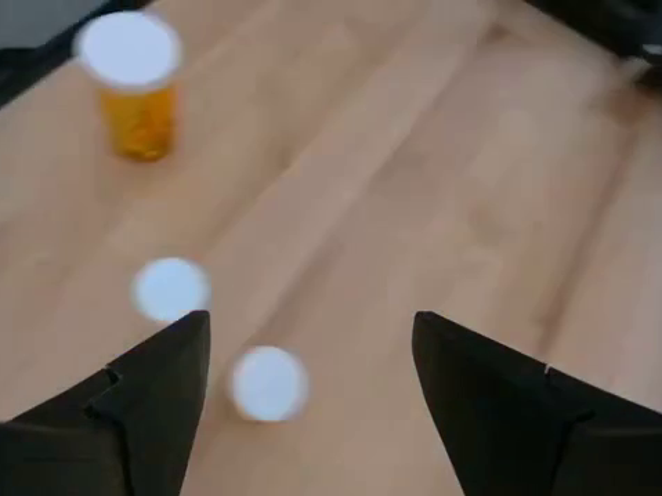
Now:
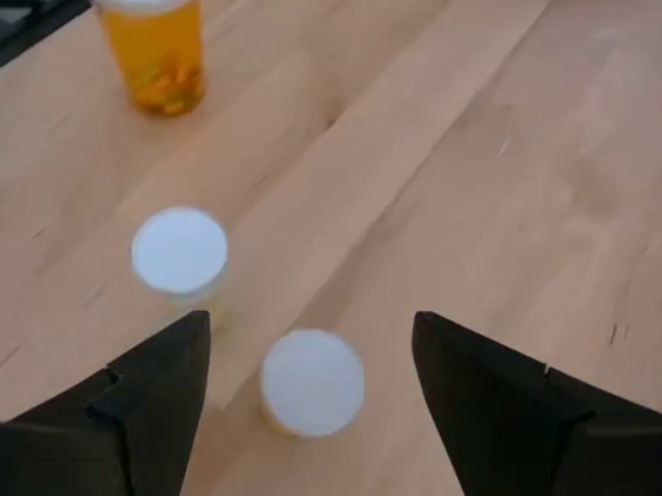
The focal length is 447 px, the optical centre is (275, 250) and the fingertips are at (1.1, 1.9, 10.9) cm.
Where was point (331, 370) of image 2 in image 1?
[282, 379]
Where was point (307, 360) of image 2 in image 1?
[264, 370]
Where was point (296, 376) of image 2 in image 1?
[255, 383]
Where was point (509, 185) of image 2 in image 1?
[422, 221]
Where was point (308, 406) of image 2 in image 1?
[265, 408]
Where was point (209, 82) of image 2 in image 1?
[183, 128]
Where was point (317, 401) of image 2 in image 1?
[271, 403]
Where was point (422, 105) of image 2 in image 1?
[357, 152]
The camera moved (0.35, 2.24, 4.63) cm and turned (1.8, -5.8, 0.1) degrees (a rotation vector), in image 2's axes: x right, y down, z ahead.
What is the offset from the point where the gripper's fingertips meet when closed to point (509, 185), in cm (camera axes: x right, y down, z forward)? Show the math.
In image 1: (422, 221)
Lens distortion: small
Without the rotation = (422, 221) rotated by (-1.8, 5.8, -0.1) degrees = (474, 234)
Disparity in y = 234 - 185 = 49 px
Pixels from centre = 234 - 250 = -16 px
Depth = (focal length × move down - pixels from centre × move ahead) / disparity = (447 × 2.24 - (-16) × 4.63) / 49 = (1001.28 - (-74.08)) / 49 = 1075.36 / 49 = 21.9 cm
Right of the camera = (x - centre x) × depth / focal length = (509 - 275) × 21.9 / 447 = 11.5 cm
Down from the camera = (y - centre y) × depth / focal length = (185 - 250) × 21.9 / 447 = -3.2 cm
From the fingertips = (right, down, depth) - fingertips = (11.5, -3.2, 21.9) - (1.1, 1.9, 10.9) = (10.4, -5.1, 11.0) cm
Between the fingers? no
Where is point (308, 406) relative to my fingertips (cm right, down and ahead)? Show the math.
In image 1: (265, 408)
Lens distortion: small
Without the rotation = (265, 408) rotated by (-1.8, 5.8, -0.1) degrees = (311, 424)
Disparity in y = 424 - 406 = 18 px
Pixels from centre = 424 - 250 = 174 px
Depth = (focal length × move down - pixels from centre × move ahead) / disparity = (447 × 2.24 - 174 × 4.63) / 18 = (1001.28 - 805.62) / 18 = 195.66 / 18 = 10.9 cm
Right of the camera = (x - centre x) × depth / focal length = (308 - 275) × 10.9 / 447 = 0.8 cm
Down from the camera = (y - centre y) × depth / focal length = (406 - 250) × 10.9 / 447 = 3.8 cm
From the fingertips = (right, down, depth) - fingertips = (0.8, 3.8, 10.9) - (1.1, 1.9, 10.9) = (-0.3, 1.9, 0.0) cm
Between the fingers? maybe
